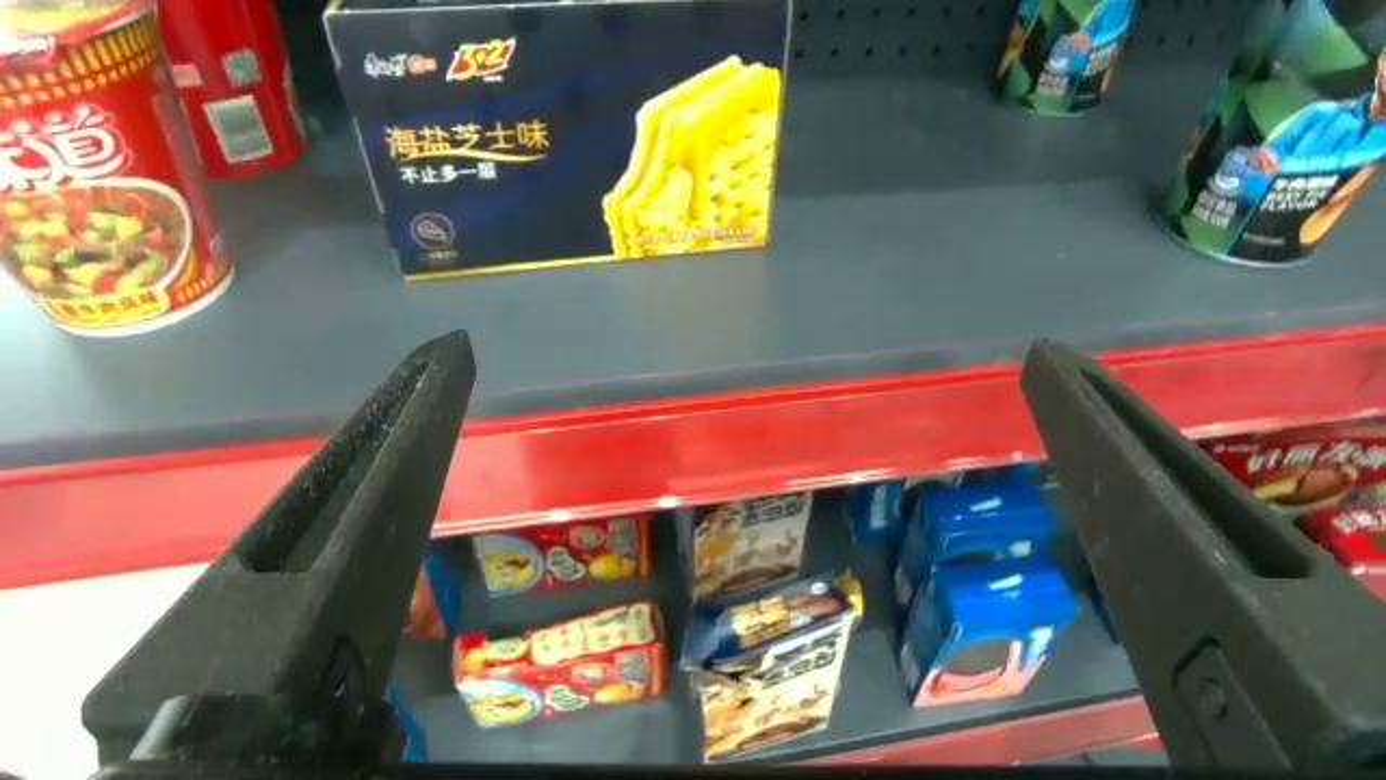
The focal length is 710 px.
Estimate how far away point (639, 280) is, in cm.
29.1
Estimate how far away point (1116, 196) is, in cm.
35.7
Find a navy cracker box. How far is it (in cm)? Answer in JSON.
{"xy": [574, 131], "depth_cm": 26.2}
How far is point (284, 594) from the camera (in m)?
0.074
